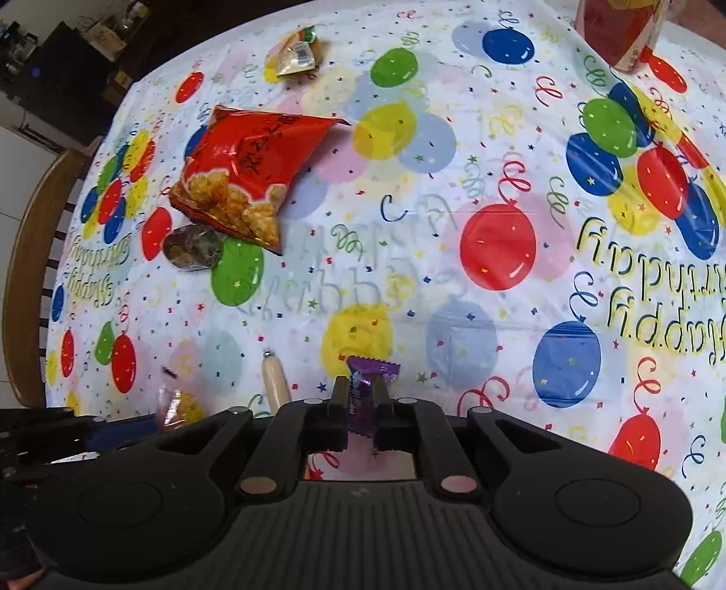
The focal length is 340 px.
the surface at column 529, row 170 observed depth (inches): 7.0
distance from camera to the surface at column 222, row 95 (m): 0.269
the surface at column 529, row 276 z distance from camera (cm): 16.8
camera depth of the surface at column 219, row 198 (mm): 187
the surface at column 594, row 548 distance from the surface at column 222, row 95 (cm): 37.4
